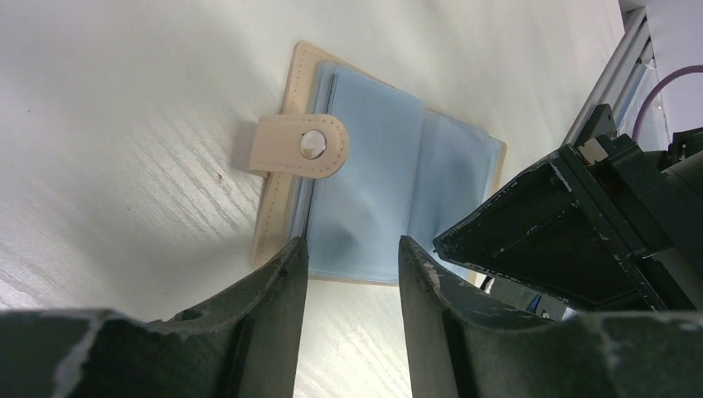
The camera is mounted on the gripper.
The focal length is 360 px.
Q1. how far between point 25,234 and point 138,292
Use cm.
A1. roughly 3.6cm

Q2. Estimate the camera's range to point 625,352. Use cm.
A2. roughly 3.1cm

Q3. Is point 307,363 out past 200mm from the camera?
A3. no

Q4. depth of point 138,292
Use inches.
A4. roughly 4.9in

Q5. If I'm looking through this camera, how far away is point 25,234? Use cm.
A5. roughly 10.5cm

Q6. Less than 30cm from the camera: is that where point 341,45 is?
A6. yes

